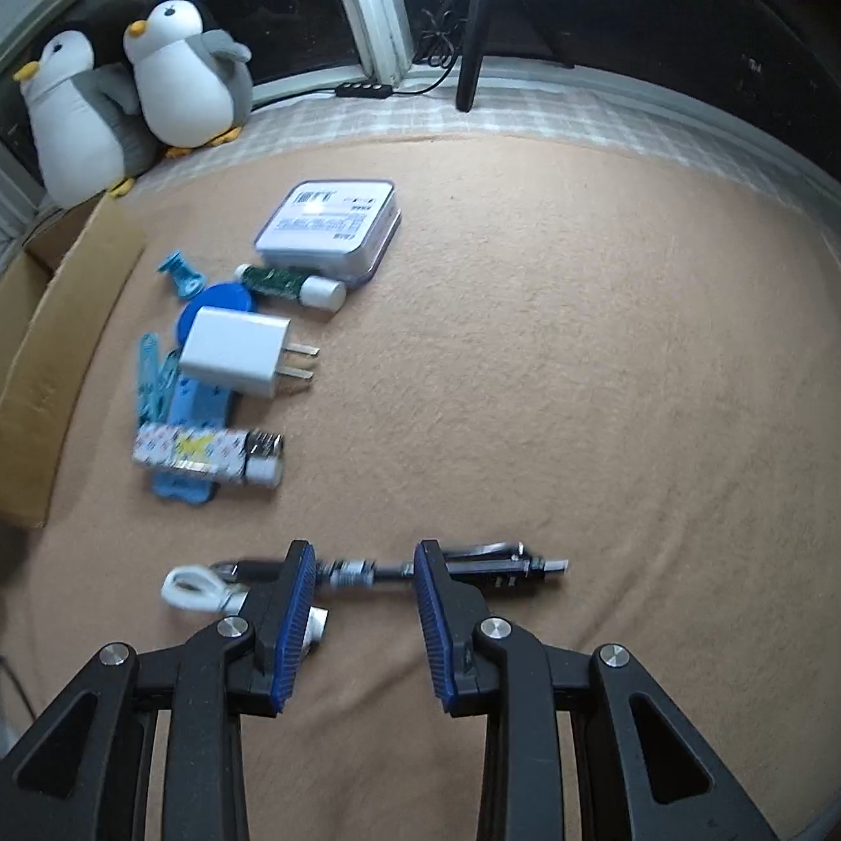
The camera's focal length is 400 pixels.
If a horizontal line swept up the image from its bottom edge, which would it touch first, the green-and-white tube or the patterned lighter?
the patterned lighter
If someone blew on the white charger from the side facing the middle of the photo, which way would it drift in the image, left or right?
left
